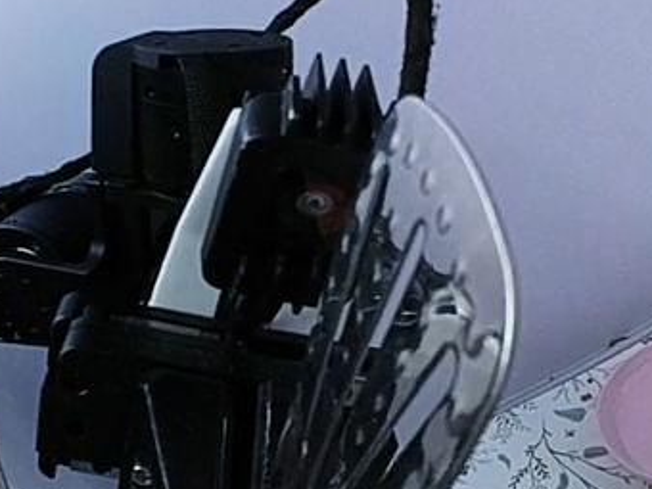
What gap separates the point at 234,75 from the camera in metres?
0.20

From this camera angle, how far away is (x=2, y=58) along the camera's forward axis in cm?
49.8

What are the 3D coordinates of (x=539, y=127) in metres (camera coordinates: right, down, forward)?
(0.211, -0.111, 0.611)

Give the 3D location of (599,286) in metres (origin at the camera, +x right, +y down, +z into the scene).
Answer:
(0.300, 0.047, 0.675)

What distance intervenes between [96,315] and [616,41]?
0.61m

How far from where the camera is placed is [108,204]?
23.0cm

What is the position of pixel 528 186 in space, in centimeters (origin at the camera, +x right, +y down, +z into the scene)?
(20.1, -5.5, 62.5)

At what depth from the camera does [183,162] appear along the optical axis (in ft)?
0.69

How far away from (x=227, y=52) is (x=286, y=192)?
99 millimetres

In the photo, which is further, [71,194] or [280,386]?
[71,194]

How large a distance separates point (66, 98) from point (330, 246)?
18.21 inches

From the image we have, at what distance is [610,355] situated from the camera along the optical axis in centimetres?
63.2

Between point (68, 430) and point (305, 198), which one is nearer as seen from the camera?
point (305, 198)

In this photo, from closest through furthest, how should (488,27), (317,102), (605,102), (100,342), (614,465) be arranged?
(317,102) < (100,342) < (614,465) < (488,27) < (605,102)

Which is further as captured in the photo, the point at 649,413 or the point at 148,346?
the point at 649,413

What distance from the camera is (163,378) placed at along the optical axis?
0.491 ft

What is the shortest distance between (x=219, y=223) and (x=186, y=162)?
0.09 m

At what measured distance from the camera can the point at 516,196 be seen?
62.5 centimetres

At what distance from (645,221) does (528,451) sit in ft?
0.95

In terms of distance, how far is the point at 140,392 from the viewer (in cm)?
14.8

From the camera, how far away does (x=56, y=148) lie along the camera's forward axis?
529 millimetres

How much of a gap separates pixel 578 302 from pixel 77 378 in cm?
62.0

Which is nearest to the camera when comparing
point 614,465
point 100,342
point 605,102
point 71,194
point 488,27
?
point 100,342
